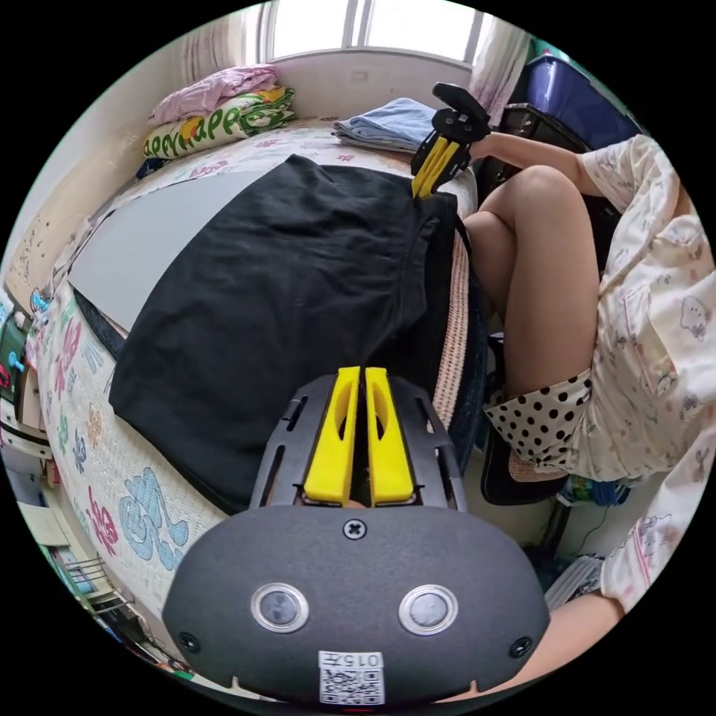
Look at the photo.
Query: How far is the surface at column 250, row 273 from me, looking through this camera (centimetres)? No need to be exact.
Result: 17cm.
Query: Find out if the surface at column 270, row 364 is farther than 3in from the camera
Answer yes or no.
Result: Yes.
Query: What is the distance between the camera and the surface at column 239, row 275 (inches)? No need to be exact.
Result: 7in.
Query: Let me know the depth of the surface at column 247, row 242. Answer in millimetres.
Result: 191mm.
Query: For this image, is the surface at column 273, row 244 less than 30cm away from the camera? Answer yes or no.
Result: Yes.
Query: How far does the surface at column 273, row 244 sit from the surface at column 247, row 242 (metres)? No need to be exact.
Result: 0.03m.
